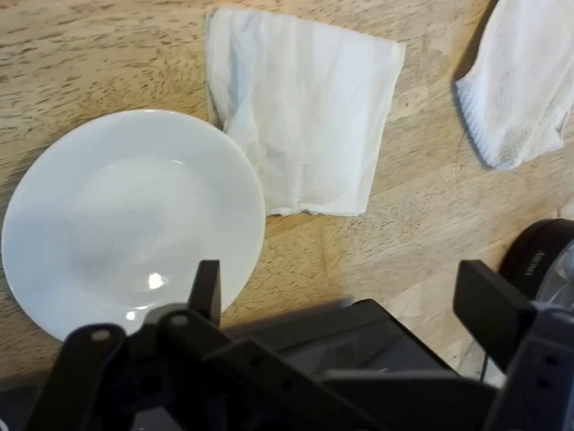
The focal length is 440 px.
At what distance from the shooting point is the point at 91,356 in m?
0.096

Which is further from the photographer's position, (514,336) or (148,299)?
(148,299)

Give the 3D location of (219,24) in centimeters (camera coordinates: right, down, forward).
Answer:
(-4.3, -12.1, 27.7)

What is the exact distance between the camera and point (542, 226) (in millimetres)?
574

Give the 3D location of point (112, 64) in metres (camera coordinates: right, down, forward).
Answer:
(-0.103, -0.089, 0.252)

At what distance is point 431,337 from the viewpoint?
55.0cm

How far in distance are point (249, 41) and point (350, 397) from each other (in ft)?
0.816

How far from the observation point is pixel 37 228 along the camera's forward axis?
9.79 inches

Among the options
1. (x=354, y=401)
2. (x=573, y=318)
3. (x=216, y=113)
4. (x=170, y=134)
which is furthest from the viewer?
(x=216, y=113)

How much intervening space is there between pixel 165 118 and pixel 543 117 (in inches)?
15.80

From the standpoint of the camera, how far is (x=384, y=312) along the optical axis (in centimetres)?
41.0

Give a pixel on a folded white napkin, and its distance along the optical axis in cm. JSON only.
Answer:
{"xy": [305, 120], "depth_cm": 32.1}

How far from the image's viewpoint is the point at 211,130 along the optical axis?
0.281 metres

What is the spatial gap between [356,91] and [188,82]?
0.438ft

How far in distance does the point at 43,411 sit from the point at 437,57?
0.400m

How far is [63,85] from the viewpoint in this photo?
24.2cm

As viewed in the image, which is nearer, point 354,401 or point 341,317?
point 354,401

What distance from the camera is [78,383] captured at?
8.8 cm
